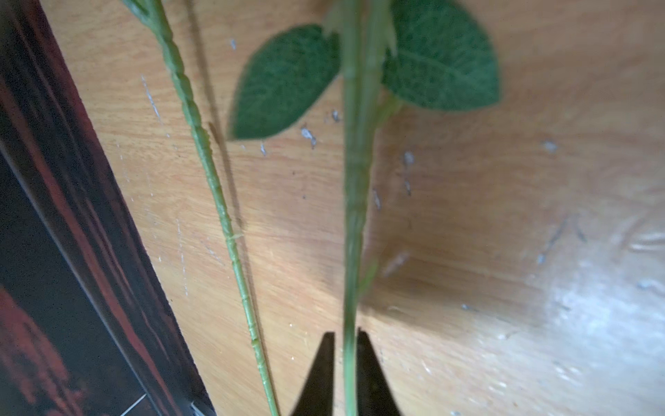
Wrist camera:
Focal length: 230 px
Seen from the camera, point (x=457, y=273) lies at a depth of 75 millimetres.
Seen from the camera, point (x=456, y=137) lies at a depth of 61 millimetres.
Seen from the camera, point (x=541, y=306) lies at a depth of 67 millimetres.
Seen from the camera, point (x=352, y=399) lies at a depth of 126 millimetres.
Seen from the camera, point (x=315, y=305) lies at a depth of 117 millimetres.
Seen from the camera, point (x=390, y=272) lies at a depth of 88 millimetres.
